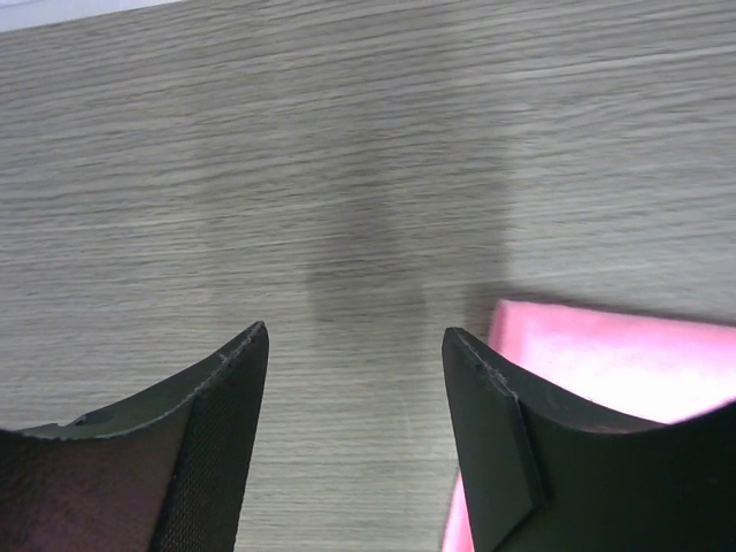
the pink cloth near (611, 361) camera depth: 164 millimeters
range to pixel (537, 467): 73 millimeters
camera range to pixel (163, 77): 173 millimeters
viewer distance to pixel (420, 122): 162 millimeters
pixel (221, 342) depth beyond pixel (616, 178): 33 millimeters
pixel (426, 296) depth (from camera): 172 millimeters
camera depth of pixel (297, 231): 175 millimeters
